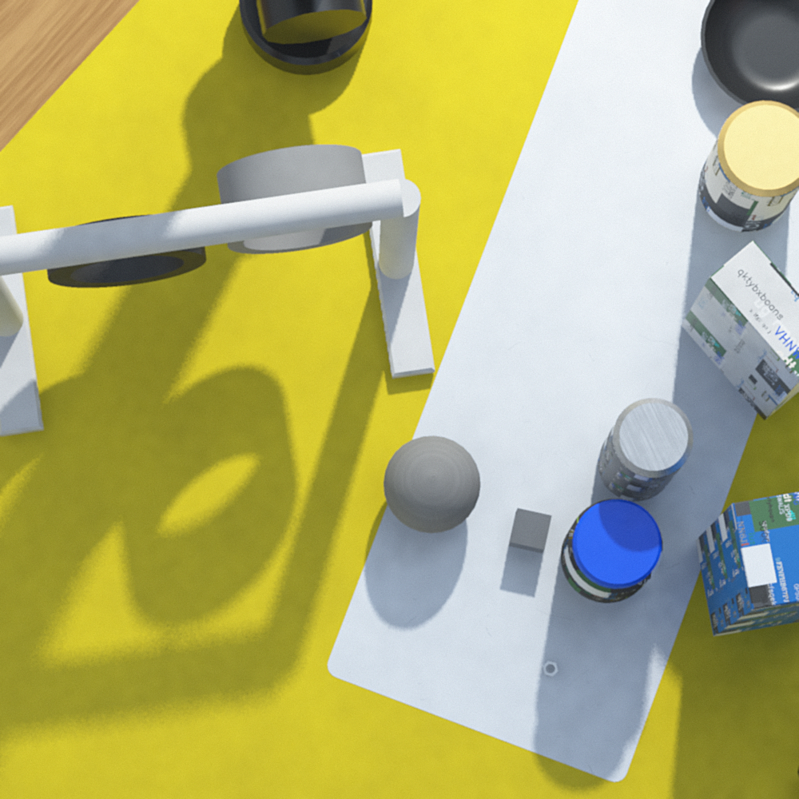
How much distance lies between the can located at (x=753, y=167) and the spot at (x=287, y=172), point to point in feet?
1.0
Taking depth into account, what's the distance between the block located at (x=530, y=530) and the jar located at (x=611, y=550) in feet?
0.3
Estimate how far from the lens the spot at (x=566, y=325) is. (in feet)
7.1
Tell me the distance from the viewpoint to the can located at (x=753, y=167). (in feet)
6.8
